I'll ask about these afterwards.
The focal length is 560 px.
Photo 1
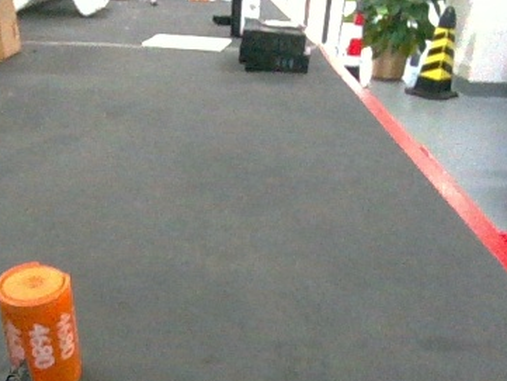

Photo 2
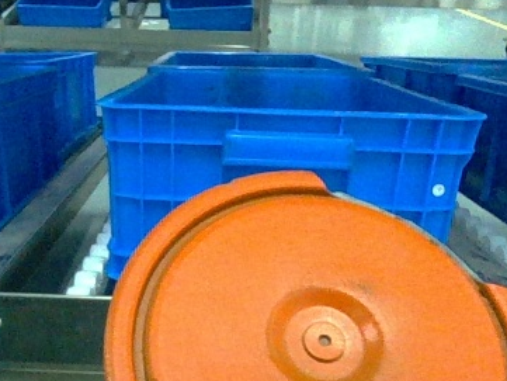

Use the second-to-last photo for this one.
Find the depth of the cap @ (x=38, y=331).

0.323m.

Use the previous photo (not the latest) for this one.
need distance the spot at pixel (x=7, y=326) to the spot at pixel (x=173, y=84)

0.850m.

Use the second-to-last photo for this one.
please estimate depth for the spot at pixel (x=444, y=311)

0.488m.

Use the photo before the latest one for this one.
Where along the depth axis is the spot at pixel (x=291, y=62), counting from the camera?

1.248m.

